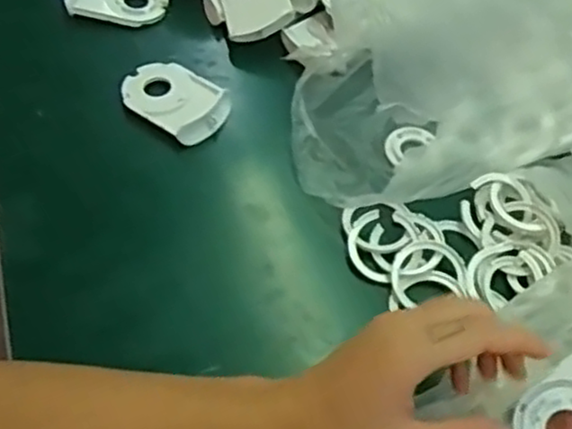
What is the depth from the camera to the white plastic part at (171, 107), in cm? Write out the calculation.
Edge pixels: (129, 74), (216, 132)
True size across the line of sight ≈ 8.1 cm
Size in pixels = sqrt((216 - 129)^2 + (132 - 74)^2) = 105 px
Focal length ≈ 710 px
Depth = focal length * true size / size in pixels = 710 * 8.1 / 105 = 54.8 cm
